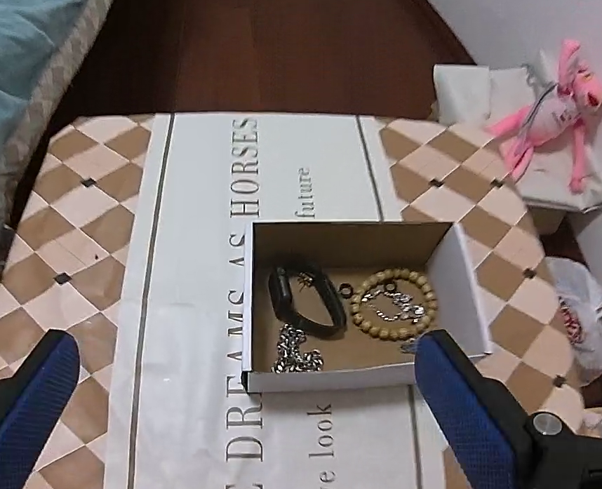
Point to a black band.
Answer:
(306, 302)

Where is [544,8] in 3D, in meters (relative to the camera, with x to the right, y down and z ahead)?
(0.669, -0.594, 0.878)

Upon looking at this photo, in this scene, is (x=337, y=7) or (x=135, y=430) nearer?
(x=135, y=430)

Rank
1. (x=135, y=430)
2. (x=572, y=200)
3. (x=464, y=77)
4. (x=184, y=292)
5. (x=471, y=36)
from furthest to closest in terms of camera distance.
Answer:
(x=471, y=36), (x=464, y=77), (x=572, y=200), (x=184, y=292), (x=135, y=430)

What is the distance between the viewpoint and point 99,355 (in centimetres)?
33.1

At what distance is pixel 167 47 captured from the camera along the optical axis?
1311mm

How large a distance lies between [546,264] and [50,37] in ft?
2.39

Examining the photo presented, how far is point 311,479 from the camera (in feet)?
0.99

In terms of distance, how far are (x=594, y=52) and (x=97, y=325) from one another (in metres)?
1.08

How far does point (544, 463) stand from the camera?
6.5 centimetres

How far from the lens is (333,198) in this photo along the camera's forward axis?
447 millimetres

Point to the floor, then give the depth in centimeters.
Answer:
(277,29), 142.4 centimeters

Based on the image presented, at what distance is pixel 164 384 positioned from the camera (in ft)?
1.07

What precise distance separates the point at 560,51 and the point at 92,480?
1215 mm

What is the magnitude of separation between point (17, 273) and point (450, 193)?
470 mm

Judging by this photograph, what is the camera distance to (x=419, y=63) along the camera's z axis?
1400 millimetres

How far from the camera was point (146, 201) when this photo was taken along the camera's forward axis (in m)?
0.42

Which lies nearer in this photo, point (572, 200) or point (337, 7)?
point (572, 200)

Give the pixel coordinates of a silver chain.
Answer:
(296, 356)

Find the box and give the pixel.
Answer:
(470, 288)

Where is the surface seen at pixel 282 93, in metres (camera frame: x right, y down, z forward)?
(-0.049, -0.446, 1.224)
